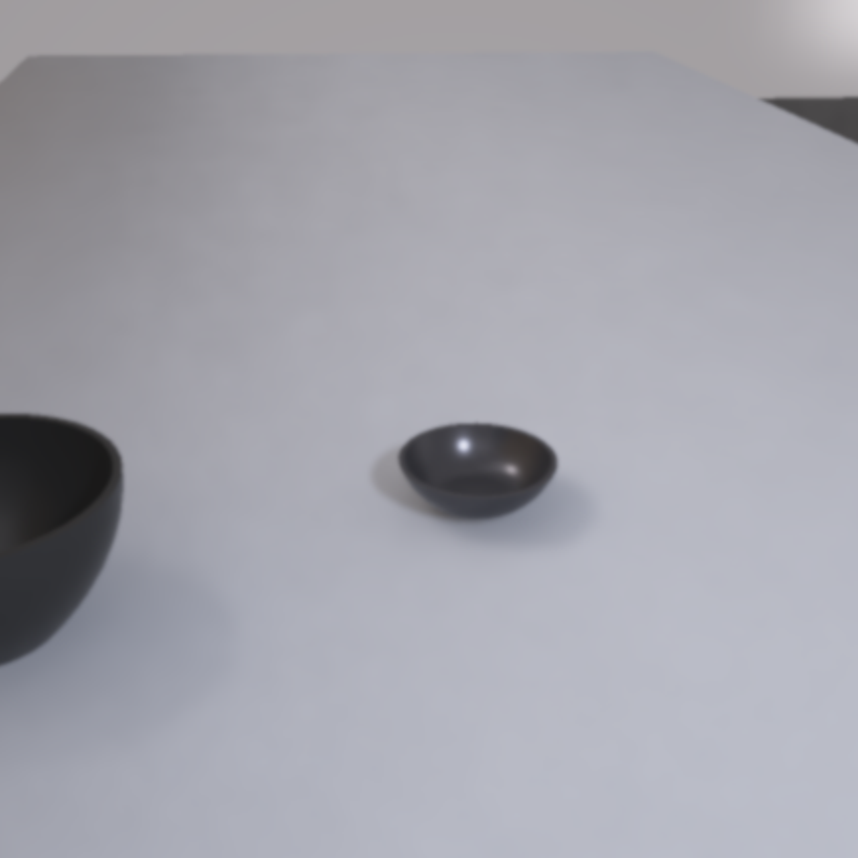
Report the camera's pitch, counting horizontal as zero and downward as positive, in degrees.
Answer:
about 27°
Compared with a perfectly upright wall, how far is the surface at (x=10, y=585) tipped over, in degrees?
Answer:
about 10°
